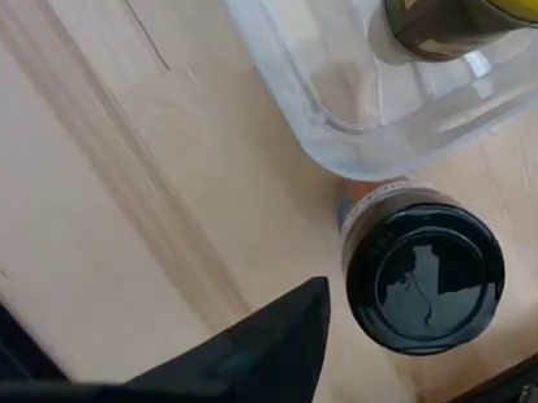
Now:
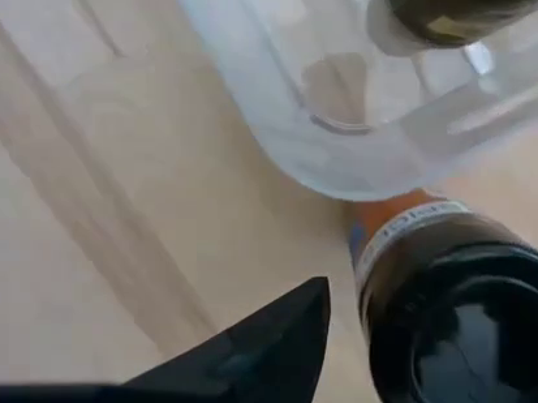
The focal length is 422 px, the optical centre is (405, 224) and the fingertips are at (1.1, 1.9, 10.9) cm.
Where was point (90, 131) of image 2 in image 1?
[142, 129]
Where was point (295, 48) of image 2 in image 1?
[308, 62]
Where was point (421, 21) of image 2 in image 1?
[414, 42]
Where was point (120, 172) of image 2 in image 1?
[168, 165]
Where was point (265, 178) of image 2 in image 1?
[284, 169]
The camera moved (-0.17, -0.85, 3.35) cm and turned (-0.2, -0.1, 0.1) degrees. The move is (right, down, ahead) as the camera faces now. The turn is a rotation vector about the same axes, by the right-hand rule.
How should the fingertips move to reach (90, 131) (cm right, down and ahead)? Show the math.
Same point in image 1: (142, 129)
Lens distortion: small
With the camera's turn undone = (142, 129) rotated by (0.2, 0.1, -0.1) degrees = (143, 128)
Parallax in x = 143 - 90 = 53 px
Pixels from centre = 143 - 405 = -262 px
Depth = (focal length × move right - pixels from centre × move ahead) / parallax = (422 × (-0.17) - (-262) × 3.35) / 53 = (-71.74 - (-877.7)) / 53 = 805.96 / 53 = 15.2 cm
Right of the camera ≈ -11.5 cm
Down from the camera ≈ -3.4 cm
From the fingertips = (right, down, depth) - fingertips = (-11.5, -3.4, 15.2) - (1.1, 1.9, 10.9) = (-12.6, -5.3, 4.3) cm
Between the fingers? no
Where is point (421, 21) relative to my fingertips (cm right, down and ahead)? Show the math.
Same point in image 1: (414, 42)
Lens distortion: small
With the camera's turn undone = (414, 42) rotated by (0.2, 0.1, -0.1) degrees = (414, 40)
Parallax in y = 40 - 21 = 19 px
Pixels from centre = 40 - 224 = -184 px
Depth = (focal length × move down - pixels from centre × move ahead) / parallax = (422 × (-0.85) - (-184) × 3.35) / 19 = (-358.7 - (-616.4)) / 19 = 257.7 / 19 = 13.6 cm
Right of the camera = (x - centre x) × depth / focal length = (421 - 405) × 13.6 / 422 = 0.5 cm
Down from the camera = (y - centre y) × depth / focal length = (21 - 224) × 13.6 / 422 = -6.5 cm
From the fingertips = (right, down, depth) - fingertips = (0.5, -6.5, 13.6) - (1.1, 1.9, 10.9) = (-0.6, -8.4, 2.7) cm
Between the fingers? no
